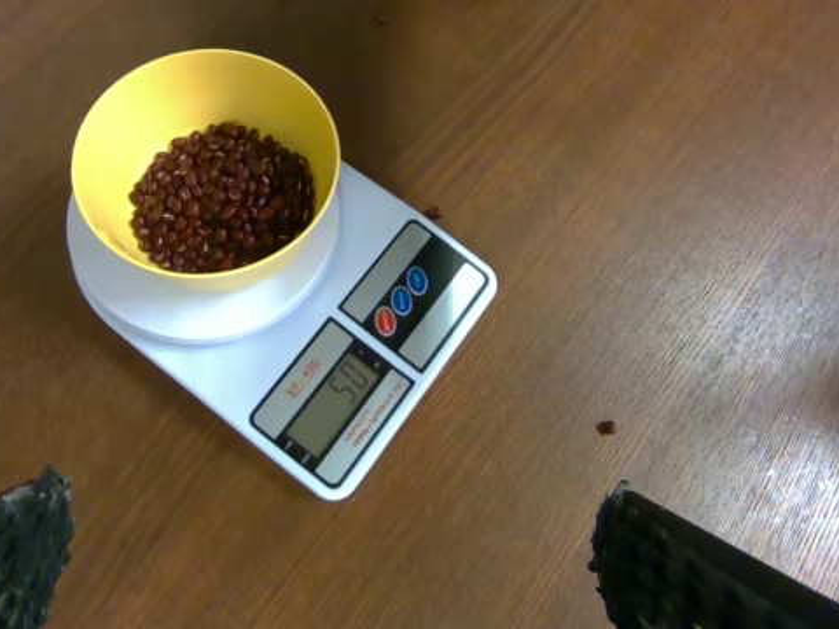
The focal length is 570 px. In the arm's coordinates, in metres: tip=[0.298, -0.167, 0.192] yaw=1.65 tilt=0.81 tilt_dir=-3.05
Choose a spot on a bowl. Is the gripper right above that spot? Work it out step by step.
Bowl: pixel (198, 88)
Where the gripper would land: (343, 520)
Error right in the picture ≈ -0.075 m
Error up in the picture ≈ 0.205 m
Picture right, in the arm's axes = (cos(yaw), sin(yaw)) = (cos(1.65), sin(1.65)) = (-0.079, 0.997)
Picture up, in the arm's axes = (-sin(yaw), cos(yaw)) = (-0.997, -0.079)
Move = error right · picture right + error up · picture up = -0.075 · (-0.079, 0.997) + 0.205 · (-0.997, -0.079) = (-0.198, -0.091) m
Goal = tip + move = (0.298, -0.167) + (-0.198, -0.091) = (0.100, -0.258) m
Distance to move = √((-0.198)² + (-0.091)²) = 0.218 m
Lined up (within 0.02 m)? 0.218 ≥ 0.02, so no
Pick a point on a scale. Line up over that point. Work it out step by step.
Scale: pixel (312, 352)
Where the gripper would land: (343, 520)
Error right in the picture ≈ -0.017 m
Error up in the picture ≈ 0.081 m
Picture right, in the arm's axes = (cos(yaw), sin(yaw)) = (cos(1.65), sin(1.65)) = (-0.079, 0.997)
Picture up, in the arm's axes = (-sin(yaw), cos(yaw)) = (-0.997, -0.079)
Move = error right · picture right + error up · picture up = -0.017 · (-0.079, 0.997) + 0.081 · (-0.997, -0.079) = (-0.079, -0.023) m
Goal = tip + move = (0.298, -0.167) + (-0.079, -0.023) = (0.219, -0.190) m
Distance to move = √((-0.079)² + (-0.023)²) = 0.082 m
Lined up before the move (within 0.02 m)? 0.082 ≥ 0.02, so no
